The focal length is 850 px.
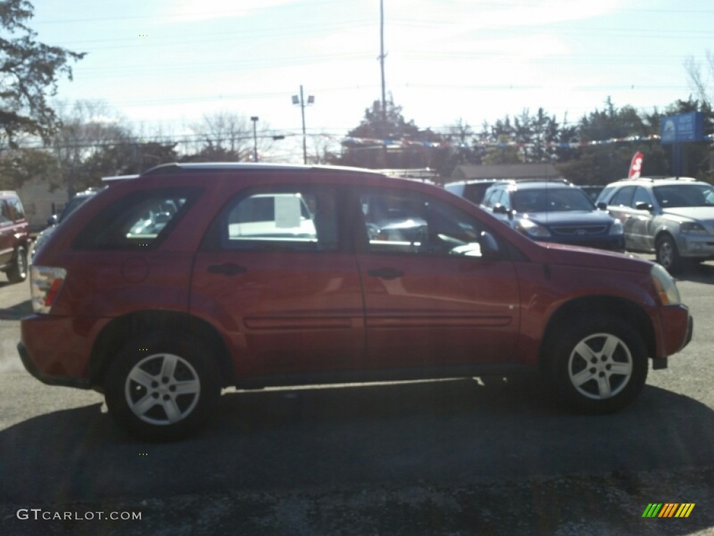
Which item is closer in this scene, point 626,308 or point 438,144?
point 626,308

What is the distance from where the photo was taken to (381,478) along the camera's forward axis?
4.86m

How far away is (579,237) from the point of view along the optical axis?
14617 mm

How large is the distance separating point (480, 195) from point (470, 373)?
628 inches

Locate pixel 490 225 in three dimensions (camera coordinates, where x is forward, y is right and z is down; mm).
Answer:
(5973, 936, -301)

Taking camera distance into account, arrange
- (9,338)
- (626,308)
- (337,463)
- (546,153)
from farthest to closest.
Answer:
(546,153) > (9,338) > (626,308) > (337,463)

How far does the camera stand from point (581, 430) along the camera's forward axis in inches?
224

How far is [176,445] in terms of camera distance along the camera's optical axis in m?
5.52

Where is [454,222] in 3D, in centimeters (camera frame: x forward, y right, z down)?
(598, 68, -32)

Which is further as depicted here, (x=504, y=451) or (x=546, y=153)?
(x=546, y=153)

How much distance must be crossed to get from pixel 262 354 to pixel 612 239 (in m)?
10.4

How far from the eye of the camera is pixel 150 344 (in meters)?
5.46

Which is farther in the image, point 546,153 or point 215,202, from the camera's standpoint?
point 546,153

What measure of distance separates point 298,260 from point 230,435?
127 cm

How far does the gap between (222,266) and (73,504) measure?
175 centimetres

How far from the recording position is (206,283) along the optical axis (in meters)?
5.53

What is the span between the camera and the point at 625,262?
610cm

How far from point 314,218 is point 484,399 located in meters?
1.99

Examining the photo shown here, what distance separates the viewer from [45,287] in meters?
5.55

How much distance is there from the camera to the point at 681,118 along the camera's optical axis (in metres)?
33.9

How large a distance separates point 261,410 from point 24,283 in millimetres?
12017

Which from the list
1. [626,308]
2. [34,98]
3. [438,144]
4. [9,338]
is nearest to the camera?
[626,308]

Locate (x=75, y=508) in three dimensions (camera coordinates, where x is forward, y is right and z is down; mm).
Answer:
(4480, -1479, 1263)
